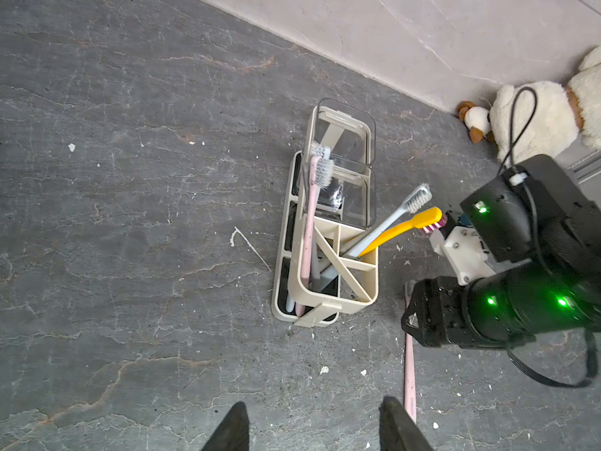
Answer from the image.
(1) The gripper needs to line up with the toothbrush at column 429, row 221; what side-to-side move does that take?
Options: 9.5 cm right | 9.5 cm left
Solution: 9.5 cm right
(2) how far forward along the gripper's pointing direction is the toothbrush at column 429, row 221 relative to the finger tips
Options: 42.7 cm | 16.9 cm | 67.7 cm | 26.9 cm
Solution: 16.9 cm
